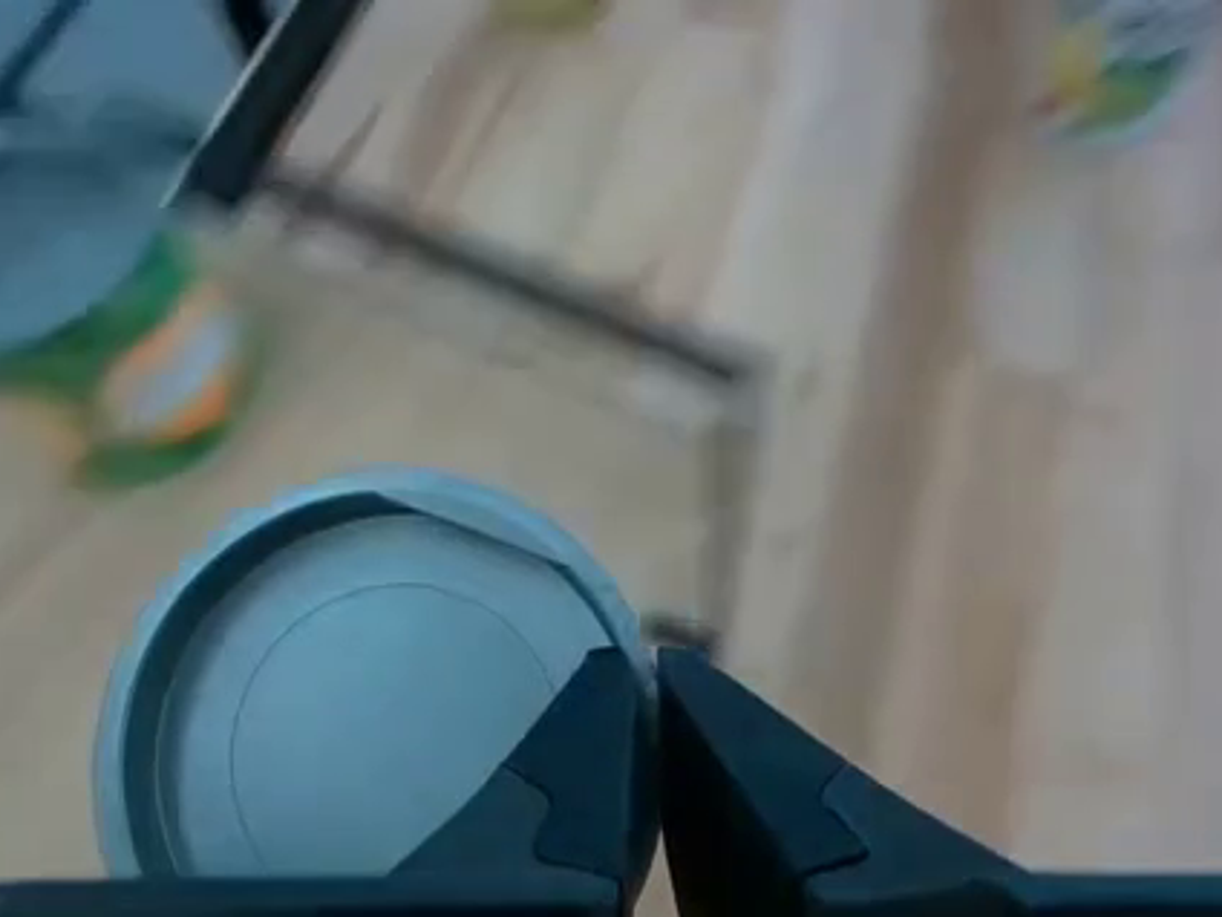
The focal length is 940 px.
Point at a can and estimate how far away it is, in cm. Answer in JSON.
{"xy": [33, 272], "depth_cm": 19.3}
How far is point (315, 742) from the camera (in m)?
0.107
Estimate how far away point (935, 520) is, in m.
0.360
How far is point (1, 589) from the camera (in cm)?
22.5
